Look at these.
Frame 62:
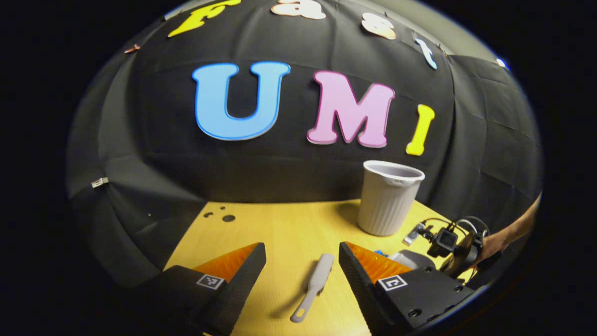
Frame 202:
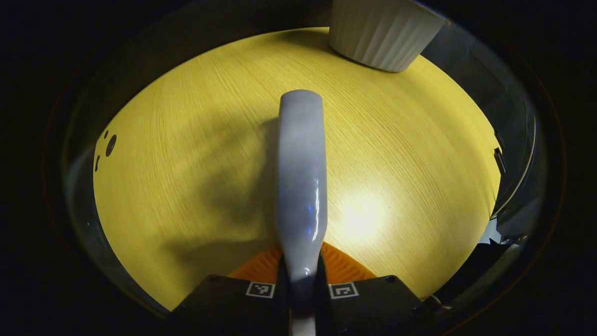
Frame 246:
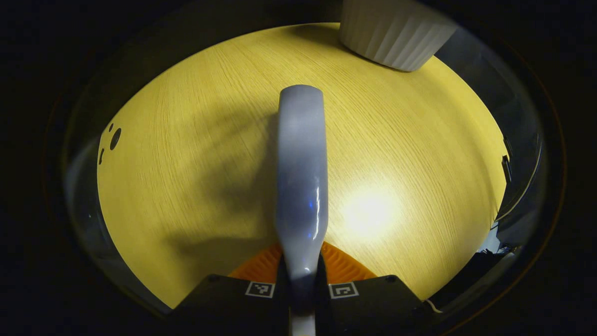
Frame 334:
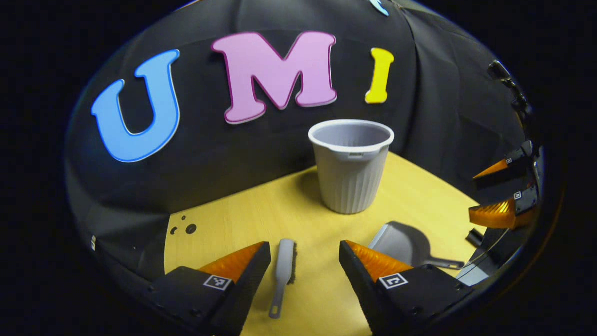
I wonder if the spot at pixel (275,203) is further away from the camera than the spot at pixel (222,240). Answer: yes
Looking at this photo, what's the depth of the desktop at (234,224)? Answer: Its depth is about 0.413 m.
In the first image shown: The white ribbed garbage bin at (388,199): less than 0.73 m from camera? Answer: yes
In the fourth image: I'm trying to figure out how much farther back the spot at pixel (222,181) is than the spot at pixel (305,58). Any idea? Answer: Depth difference is 0.129 m.
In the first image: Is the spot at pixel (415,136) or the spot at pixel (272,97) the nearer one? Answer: That would be the spot at pixel (272,97).
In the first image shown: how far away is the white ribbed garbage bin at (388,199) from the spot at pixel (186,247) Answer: My estimate is 0.623 m.
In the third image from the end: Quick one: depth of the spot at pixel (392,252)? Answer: That's 0.139 m.
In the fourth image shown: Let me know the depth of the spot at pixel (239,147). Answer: Approximately 0.420 m.
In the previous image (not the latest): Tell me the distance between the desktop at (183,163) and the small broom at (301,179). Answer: roughly 0.151 m
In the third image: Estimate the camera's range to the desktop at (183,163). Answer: Estimated at 0.157 m.
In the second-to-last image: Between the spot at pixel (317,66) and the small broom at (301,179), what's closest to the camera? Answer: The small broom at (301,179) is closer.
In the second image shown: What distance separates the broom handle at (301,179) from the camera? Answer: Around 0.108 m.
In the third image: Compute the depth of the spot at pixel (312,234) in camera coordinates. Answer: 0.095 m.
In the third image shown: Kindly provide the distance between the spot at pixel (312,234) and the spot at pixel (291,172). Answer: The distance is about 0.048 m.
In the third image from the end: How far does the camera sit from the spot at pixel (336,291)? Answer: Roughly 0.058 m from the viewpoint.
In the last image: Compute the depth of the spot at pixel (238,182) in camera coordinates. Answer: I'd say 0.479 m.
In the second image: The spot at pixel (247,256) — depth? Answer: Approximately 0.136 m.
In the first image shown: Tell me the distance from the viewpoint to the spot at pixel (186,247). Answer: I'd estimate 0.328 m.
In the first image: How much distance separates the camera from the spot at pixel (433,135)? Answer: The camera is 0.625 m from the spot at pixel (433,135).
